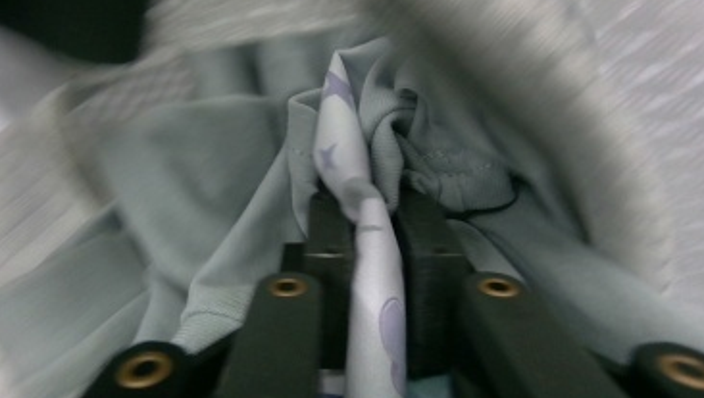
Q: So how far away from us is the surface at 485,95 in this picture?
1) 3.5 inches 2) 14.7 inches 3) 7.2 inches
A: 1) 3.5 inches
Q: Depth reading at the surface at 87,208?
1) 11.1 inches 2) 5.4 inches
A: 2) 5.4 inches
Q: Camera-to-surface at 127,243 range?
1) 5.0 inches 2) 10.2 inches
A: 1) 5.0 inches
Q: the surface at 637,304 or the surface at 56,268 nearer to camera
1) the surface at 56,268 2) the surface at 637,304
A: 2) the surface at 637,304
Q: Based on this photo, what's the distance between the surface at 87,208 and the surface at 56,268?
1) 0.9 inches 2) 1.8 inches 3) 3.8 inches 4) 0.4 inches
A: 1) 0.9 inches
